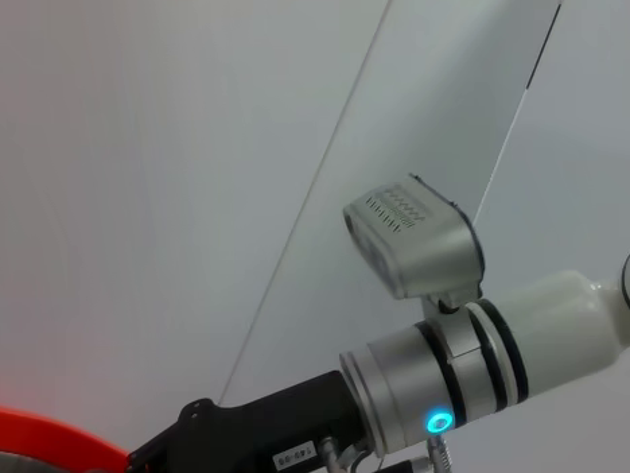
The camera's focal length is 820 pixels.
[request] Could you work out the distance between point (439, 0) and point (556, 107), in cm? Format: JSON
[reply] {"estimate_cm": 24.8}
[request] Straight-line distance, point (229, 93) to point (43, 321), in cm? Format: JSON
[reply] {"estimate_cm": 20.6}
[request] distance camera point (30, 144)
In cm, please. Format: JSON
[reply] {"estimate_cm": 47.4}
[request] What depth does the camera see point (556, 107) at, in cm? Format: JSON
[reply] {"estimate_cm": 96.8}
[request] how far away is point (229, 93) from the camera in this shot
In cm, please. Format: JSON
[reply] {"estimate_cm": 59.7}
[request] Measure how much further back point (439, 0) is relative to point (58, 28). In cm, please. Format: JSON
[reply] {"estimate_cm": 33.0}
